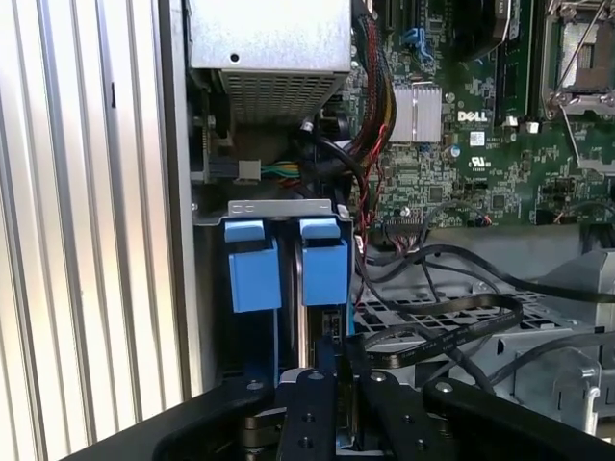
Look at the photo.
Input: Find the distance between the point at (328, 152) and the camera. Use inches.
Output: Around 8.9 in.
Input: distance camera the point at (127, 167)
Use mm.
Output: Somewhere near 293 mm.
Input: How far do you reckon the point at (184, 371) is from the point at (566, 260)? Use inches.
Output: Approximately 14.2 in.
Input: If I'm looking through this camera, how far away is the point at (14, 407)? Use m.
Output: The camera is 0.296 m from the point at (14, 407).
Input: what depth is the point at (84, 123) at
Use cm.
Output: About 28.4 cm.
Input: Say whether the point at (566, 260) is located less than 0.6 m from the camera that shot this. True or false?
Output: true
